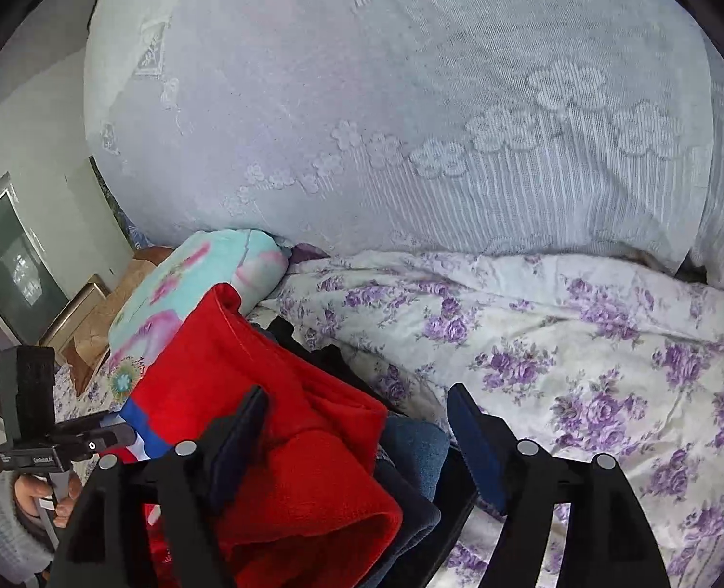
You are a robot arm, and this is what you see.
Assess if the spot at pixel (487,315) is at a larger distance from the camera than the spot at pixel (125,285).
No

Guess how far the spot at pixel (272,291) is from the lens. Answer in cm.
53.3

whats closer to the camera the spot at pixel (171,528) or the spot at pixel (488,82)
spot at pixel (171,528)

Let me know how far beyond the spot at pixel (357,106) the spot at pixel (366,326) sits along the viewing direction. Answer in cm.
7.0

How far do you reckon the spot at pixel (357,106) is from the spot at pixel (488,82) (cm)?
13.2

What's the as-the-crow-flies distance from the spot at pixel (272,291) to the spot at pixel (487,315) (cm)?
40.5

